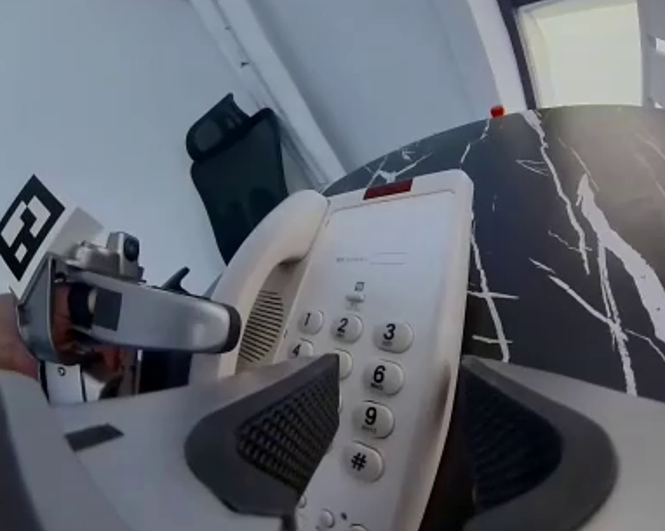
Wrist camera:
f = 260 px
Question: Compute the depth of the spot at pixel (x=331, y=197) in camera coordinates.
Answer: Maybe 19.6 centimeters.

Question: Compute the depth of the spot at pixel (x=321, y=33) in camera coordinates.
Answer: Maybe 70.5 centimeters.

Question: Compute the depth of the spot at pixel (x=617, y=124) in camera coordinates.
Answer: Maybe 14.5 centimeters.

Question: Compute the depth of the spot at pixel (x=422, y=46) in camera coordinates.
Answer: Maybe 54.3 centimeters.

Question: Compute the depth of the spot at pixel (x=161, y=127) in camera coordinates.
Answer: Maybe 101.2 centimeters.

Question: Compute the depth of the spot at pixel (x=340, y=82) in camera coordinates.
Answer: Maybe 81.6 centimeters.

